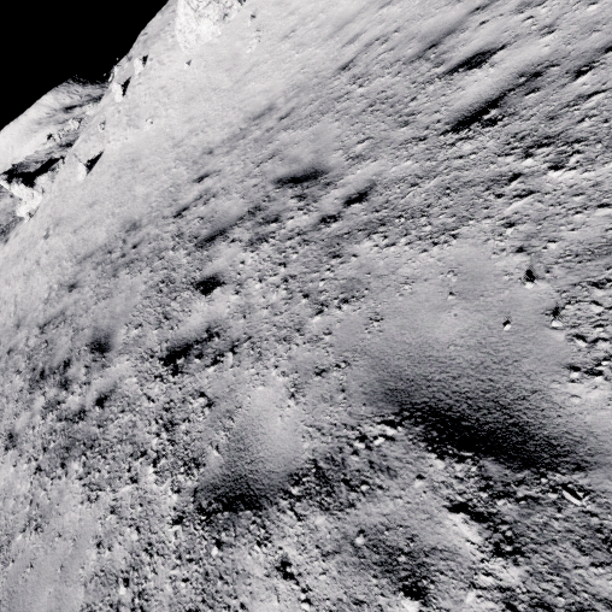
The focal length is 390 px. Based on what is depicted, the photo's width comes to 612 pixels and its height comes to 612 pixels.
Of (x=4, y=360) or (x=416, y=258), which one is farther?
(x=4, y=360)

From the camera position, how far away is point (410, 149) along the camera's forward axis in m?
4.07

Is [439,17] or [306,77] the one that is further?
[306,77]

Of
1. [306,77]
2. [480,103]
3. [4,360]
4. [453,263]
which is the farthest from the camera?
[4,360]

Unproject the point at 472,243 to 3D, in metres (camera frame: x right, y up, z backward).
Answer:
(1.21, 0.46, -2.80)

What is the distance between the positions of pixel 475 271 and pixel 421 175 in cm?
151

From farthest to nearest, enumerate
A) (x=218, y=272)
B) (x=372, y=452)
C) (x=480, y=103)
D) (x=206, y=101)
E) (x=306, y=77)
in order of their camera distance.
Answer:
(x=206, y=101) > (x=306, y=77) > (x=218, y=272) > (x=480, y=103) > (x=372, y=452)

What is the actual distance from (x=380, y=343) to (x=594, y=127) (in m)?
2.16

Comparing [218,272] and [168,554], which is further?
[218,272]

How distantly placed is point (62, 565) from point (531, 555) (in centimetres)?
393

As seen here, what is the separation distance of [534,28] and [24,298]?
12821 mm

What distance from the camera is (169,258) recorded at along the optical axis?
21.8 ft

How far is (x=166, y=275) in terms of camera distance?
6.26m

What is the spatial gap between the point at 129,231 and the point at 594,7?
902 centimetres

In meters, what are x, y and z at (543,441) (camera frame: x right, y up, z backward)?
(1.10, -0.62, -1.83)

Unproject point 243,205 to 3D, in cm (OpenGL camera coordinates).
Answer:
(-98, 160, -597)

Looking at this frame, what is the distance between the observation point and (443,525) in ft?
6.24

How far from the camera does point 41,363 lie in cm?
728

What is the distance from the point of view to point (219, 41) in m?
12.1

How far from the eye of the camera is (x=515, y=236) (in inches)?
102

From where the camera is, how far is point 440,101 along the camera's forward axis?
422 centimetres

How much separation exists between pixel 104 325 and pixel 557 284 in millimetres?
6525

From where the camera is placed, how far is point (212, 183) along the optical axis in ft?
24.8
